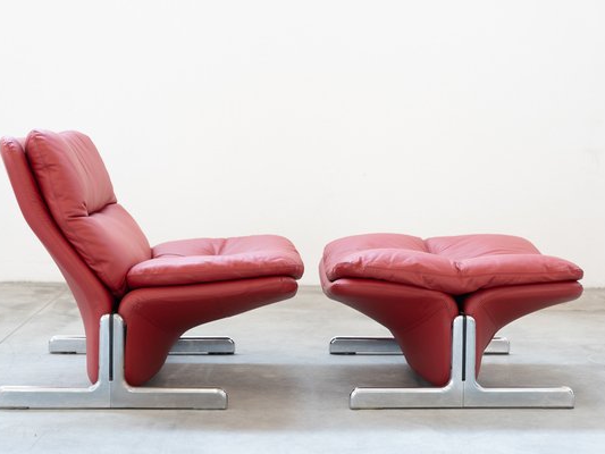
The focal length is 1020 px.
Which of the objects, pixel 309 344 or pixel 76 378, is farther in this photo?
pixel 309 344

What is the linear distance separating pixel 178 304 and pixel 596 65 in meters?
3.23

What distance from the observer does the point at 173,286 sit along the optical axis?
2.94 metres

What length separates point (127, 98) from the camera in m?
5.29

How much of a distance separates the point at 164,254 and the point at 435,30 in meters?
2.34

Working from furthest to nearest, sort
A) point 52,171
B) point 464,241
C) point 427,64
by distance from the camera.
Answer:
point 427,64
point 464,241
point 52,171

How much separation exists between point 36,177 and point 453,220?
114 inches

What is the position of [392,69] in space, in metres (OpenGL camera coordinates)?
(0.46, 0.81, -5.27)

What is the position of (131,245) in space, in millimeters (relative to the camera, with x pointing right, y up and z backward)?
(-532, -58, -3185)

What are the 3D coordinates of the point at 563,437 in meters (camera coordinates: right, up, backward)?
(0.70, -0.56, -2.73)

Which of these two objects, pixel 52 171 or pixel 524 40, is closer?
pixel 52 171

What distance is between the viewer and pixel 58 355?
365 cm

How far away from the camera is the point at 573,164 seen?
5.35m

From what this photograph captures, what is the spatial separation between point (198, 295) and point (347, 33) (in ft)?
8.77

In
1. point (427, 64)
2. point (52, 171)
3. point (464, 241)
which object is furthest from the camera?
point (427, 64)

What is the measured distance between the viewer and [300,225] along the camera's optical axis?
210 inches

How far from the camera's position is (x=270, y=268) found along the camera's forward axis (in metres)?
2.94

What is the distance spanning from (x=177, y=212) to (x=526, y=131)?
186 cm

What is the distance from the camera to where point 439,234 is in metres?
5.35

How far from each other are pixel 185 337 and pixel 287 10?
7.10 feet

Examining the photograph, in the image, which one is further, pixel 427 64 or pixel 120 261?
pixel 427 64

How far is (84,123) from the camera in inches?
208

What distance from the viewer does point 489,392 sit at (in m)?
3.01
